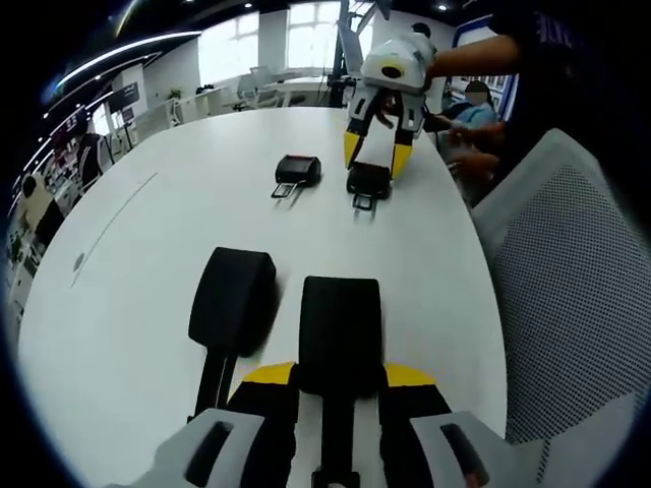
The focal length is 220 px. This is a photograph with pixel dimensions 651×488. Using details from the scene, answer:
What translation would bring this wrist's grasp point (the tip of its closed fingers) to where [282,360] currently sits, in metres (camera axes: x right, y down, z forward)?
(-0.039, 0.011, 0.018)

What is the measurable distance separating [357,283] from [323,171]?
203 millimetres

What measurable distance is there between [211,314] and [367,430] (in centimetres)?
12.8

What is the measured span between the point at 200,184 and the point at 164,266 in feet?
0.49

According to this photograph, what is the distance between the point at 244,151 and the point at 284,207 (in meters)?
0.19

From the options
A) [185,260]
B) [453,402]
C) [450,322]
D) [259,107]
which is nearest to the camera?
[453,402]

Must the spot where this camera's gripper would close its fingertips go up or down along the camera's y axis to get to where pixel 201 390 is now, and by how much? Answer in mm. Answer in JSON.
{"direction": "down", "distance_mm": 31}

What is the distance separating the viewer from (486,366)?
0.13 metres

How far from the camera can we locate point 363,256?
190 mm

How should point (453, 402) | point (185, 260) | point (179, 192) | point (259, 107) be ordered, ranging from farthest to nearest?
1. point (259, 107)
2. point (179, 192)
3. point (185, 260)
4. point (453, 402)

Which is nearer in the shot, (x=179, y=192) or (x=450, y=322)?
(x=450, y=322)

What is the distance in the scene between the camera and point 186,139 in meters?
0.41

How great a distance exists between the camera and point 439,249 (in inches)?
7.86

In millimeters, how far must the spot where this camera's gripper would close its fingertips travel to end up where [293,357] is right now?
38

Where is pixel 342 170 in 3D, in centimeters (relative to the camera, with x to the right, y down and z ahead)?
(1.2, -12.3, 28.0)

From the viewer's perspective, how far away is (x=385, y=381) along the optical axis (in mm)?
86

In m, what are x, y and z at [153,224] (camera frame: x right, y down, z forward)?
(-0.243, -0.047, 0.210)

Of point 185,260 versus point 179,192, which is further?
point 179,192

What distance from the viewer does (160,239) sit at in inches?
7.66

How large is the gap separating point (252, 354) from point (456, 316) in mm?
163

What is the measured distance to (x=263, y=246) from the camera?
0.19 metres

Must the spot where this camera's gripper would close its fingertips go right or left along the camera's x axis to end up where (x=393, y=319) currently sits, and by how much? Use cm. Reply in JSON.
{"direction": "right", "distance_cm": 4.1}

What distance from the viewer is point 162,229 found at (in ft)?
0.67

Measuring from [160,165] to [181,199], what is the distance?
0.740 feet

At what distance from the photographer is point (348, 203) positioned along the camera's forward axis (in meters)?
0.23

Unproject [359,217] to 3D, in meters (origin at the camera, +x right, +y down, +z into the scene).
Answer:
(0.027, -0.044, 0.221)

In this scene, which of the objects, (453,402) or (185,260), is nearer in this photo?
(453,402)
